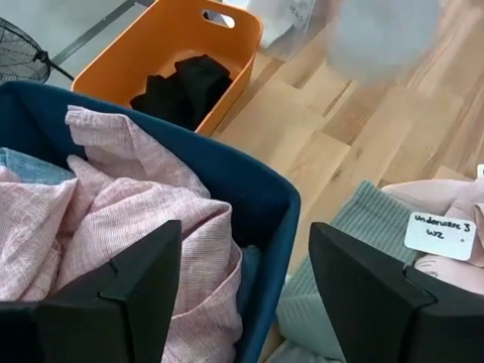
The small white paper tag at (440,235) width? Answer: 3cm.
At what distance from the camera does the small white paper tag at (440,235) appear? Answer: 29cm.
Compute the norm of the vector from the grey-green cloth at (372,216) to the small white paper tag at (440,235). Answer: 6cm.
